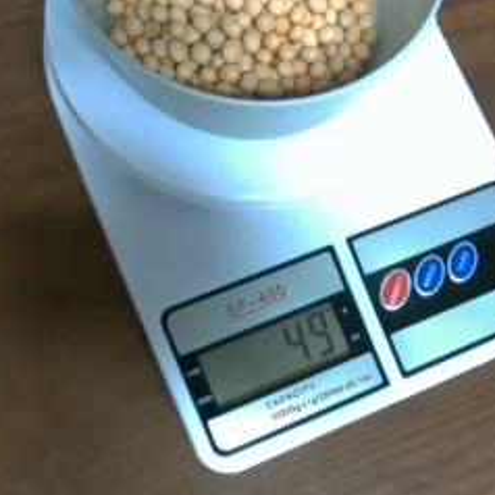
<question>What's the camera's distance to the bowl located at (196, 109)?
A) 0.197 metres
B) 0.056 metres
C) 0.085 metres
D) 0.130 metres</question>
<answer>A</answer>
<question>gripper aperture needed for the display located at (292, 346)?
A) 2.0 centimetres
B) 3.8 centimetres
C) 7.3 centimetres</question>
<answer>A</answer>
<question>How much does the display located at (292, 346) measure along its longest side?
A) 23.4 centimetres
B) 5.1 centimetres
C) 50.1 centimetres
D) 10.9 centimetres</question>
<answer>B</answer>
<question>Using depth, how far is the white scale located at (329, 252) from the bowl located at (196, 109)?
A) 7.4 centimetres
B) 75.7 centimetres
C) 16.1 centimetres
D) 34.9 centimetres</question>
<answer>A</answer>
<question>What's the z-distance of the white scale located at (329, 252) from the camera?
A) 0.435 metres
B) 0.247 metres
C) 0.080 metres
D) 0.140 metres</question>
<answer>B</answer>
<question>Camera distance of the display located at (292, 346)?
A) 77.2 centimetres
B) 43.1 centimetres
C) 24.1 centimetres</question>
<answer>C</answer>
